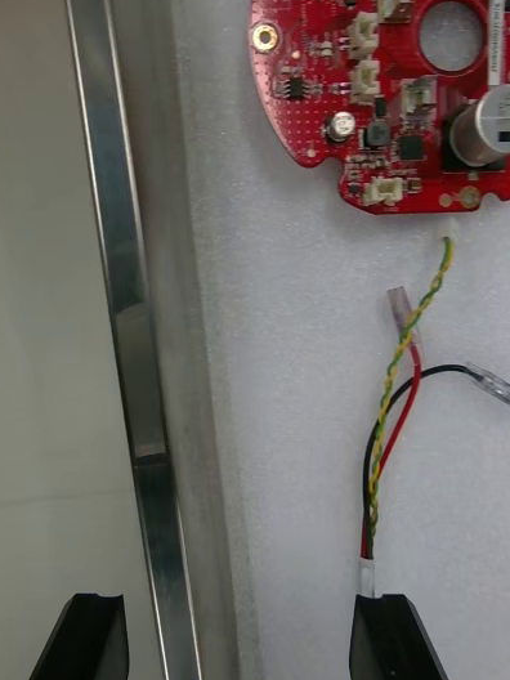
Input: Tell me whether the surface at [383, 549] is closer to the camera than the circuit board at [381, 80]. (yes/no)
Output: no
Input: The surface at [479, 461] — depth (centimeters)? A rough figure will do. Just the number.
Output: 15
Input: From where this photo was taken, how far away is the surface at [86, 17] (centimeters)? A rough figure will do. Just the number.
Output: 12
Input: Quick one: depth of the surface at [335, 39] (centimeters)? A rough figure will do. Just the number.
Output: 13
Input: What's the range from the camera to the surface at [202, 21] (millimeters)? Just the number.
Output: 146
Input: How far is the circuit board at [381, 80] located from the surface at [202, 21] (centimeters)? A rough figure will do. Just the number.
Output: 5
